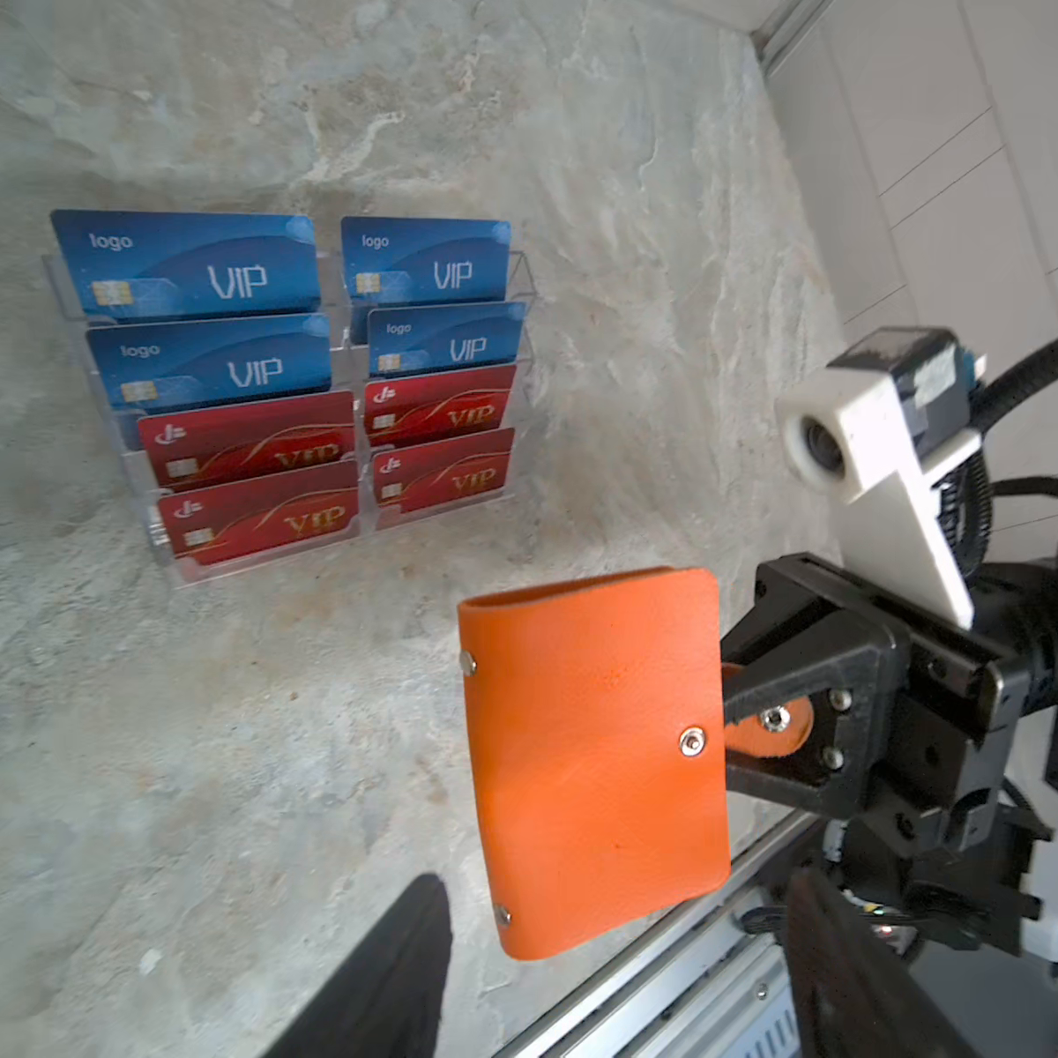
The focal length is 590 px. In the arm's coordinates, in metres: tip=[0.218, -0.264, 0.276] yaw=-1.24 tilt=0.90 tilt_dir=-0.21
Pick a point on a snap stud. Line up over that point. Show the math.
Snap stud: pixel (690, 741)
Going straight down, the gripper lands at: (328, 792)
Offset right in the picture ≈ 0.063 m
Offset up in the picture ≈ 0.023 m
Picture right, in the arm's axes = (cos(yaw), sin(yaw)) = (cos(-1.24), sin(-1.24)) = (0.325, -0.946)
Picture up, in the arm's axes = (-sin(yaw), cos(yaw)) = (0.946, 0.325)
Move = offset right × picture right + offset up × picture up = 0.063 × (0.325, -0.946) + 0.023 × (0.946, 0.325) = (0.042, -0.052) m
New position = tip + move = (0.218, -0.264) + (0.042, -0.052) = (0.260, -0.316) m
Distance to move = √(0.042² + (-0.052)²) = 0.067 m
Lined up before moving (within 0.02 m)? 0.067 ≥ 0.02, so no
